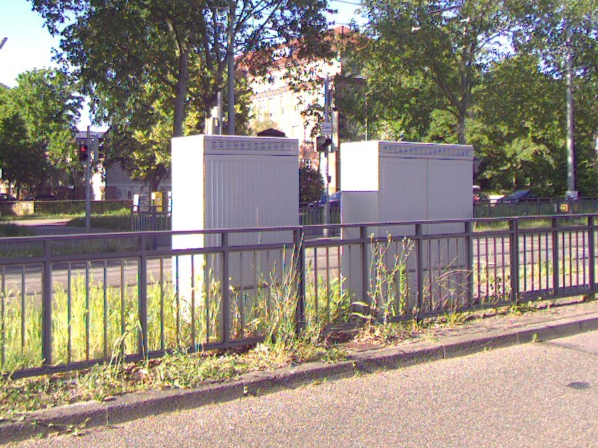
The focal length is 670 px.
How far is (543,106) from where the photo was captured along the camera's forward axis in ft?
178

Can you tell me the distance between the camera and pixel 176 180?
18.2ft

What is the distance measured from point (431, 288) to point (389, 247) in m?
0.77

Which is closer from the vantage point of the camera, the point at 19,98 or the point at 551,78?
the point at 551,78

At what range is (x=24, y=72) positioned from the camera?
64.3 metres

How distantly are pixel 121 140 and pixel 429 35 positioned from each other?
26.8 metres

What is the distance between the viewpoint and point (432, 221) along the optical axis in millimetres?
7118

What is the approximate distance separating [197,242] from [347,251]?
1966mm

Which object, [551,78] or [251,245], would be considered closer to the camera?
[251,245]

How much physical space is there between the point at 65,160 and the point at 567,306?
59.1m

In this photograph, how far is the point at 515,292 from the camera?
762 cm

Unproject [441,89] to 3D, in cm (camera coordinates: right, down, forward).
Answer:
(829, -775, 4165)

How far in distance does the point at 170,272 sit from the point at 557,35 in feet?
155

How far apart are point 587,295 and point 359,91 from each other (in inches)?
1267

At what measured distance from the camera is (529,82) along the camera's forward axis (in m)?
48.9

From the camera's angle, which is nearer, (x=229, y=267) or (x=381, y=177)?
(x=229, y=267)

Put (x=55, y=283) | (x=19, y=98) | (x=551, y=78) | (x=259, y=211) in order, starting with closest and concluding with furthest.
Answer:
(x=259, y=211) → (x=55, y=283) → (x=551, y=78) → (x=19, y=98)

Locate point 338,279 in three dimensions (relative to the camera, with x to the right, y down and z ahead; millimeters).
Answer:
(356, 520, 6869)

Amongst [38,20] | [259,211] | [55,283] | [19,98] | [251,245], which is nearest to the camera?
[251,245]

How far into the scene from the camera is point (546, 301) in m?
7.79

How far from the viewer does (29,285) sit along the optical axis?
8.59 m

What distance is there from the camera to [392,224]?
6723mm

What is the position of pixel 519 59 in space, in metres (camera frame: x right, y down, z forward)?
(15.82, -11.71, 51.94)
